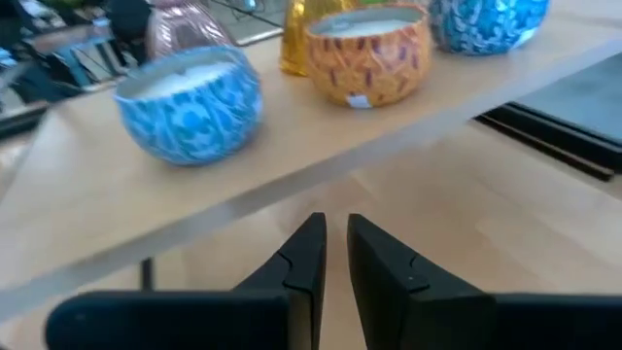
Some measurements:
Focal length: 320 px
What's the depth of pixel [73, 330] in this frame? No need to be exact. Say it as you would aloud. thirty-five millimetres
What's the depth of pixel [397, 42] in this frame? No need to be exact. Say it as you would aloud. one hundred thirty-one millimetres
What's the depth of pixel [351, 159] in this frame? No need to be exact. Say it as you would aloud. one hundred thirty-five millimetres
